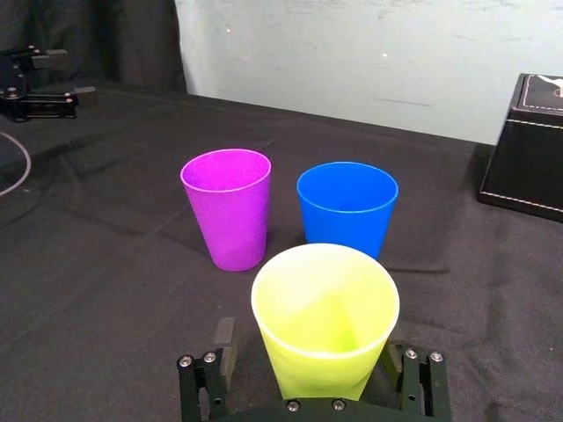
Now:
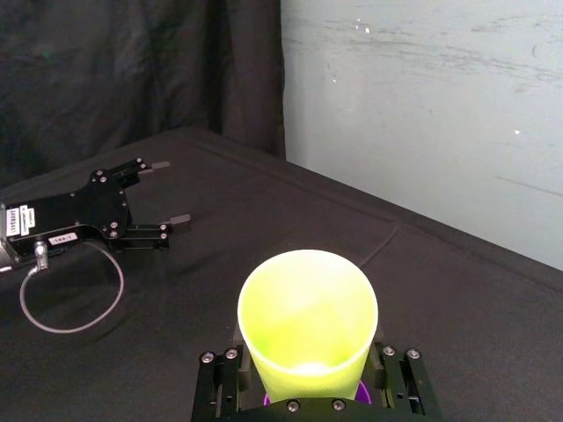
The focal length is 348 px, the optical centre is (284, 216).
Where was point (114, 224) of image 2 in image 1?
[12, 89]
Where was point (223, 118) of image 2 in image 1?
[119, 71]
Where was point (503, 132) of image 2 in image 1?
[374, 56]
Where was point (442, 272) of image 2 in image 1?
[333, 142]
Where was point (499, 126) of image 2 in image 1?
[370, 51]
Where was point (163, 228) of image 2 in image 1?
[67, 95]
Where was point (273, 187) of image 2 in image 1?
[178, 111]
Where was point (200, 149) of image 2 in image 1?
[98, 93]
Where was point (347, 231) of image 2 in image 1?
[250, 129]
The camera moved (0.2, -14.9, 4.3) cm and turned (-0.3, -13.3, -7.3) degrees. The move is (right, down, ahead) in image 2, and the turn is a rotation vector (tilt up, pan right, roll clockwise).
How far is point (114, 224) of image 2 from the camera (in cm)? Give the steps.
Same point in image 1: (12, 89)
Lens distortion: small
Corrected for the turn = (12, 89) rotated by (0.3, 13.3, 7.3) degrees = (138, 79)
Disparity in y = 79 − 224 = -145 px
Pixels from centre = 79 − 216 = -137 px
Depth = (focal length × move down − pixels from centre × move ahead) ÷ disparity = (348 × (-14.9) − (-137) × 4.3) ÷ (-145) = (-5185.2 − (-589.1)) ÷ (-145) = -4596.1 ÷ (-145) = 31.7 cm
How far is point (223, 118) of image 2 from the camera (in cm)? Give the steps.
Same point in image 1: (119, 71)
Lens distortion: small
Corrected for the turn = (119, 71) rotated by (0.3, 13.3, 7.3) degrees = (227, 66)
Disparity in y = 66 − 118 = -52 px
Pixels from centre = 66 − 216 = -150 px
Depth = (focal length × move down − pixels from centre × move ahead) ÷ disparity = (348 × (-14.9) − (-150) × 4.3) ÷ (-52) = (-5185.2 − (-645)) ÷ (-52) = -4540.2 ÷ (-52) = 87.3 cm
